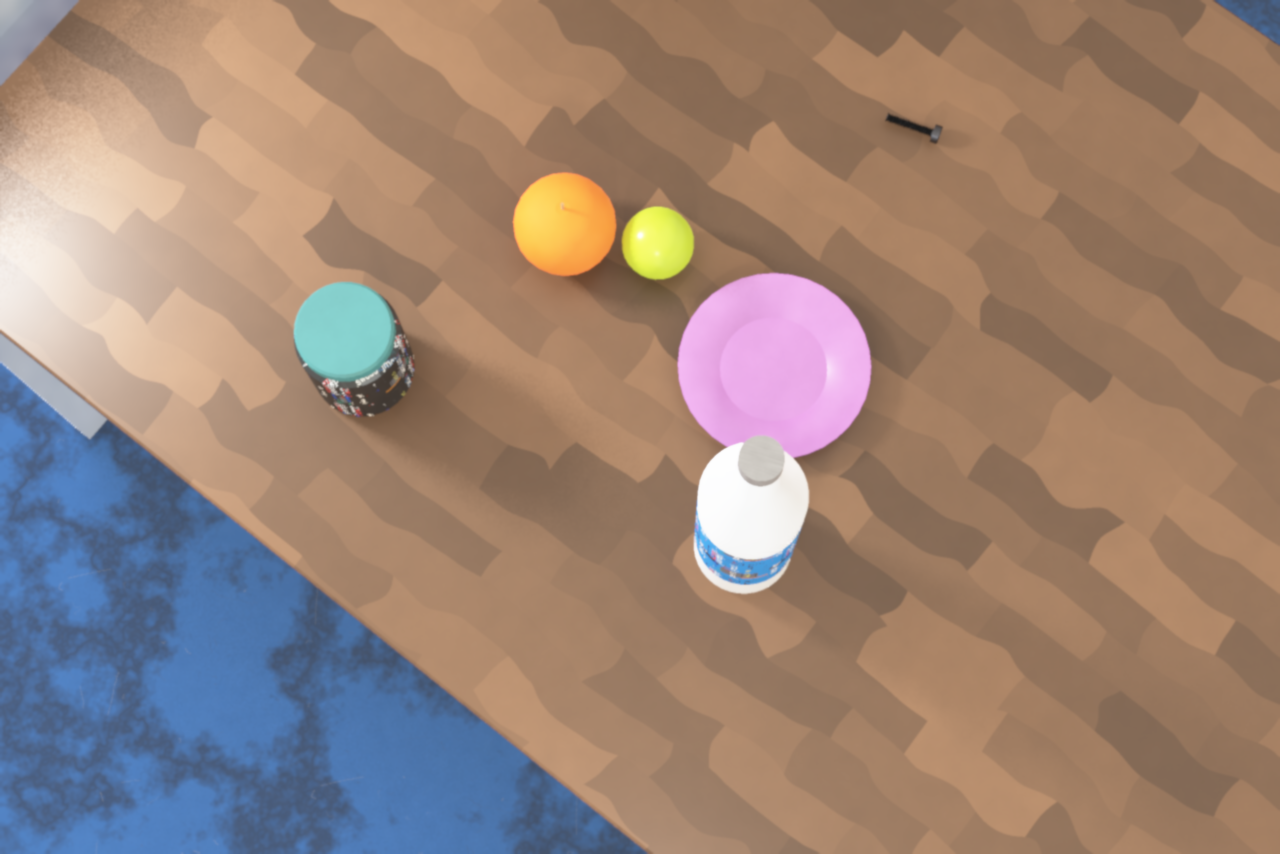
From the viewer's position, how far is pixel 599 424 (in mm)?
1641

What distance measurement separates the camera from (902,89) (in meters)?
1.706

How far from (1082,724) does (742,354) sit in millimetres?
387

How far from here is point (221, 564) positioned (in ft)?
8.018

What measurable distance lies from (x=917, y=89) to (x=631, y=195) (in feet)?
0.823

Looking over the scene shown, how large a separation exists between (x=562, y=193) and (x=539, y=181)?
2.9 centimetres

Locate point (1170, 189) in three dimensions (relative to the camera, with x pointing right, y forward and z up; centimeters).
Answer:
(42.8, 168.3, 19.2)

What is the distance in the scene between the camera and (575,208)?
1.606 metres

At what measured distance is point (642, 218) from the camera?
1.628 metres

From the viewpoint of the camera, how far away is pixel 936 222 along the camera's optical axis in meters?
1.678

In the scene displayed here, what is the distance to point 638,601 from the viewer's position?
1607mm

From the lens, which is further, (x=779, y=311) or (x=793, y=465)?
(x=779, y=311)

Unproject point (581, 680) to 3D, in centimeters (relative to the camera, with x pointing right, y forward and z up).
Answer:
(-4.5, 159.3, -19.4)

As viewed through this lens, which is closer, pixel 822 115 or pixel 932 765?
pixel 932 765

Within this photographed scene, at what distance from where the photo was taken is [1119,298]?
1.661 meters

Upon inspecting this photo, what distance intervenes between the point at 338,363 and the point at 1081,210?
0.609m

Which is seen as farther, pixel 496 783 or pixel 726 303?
pixel 496 783
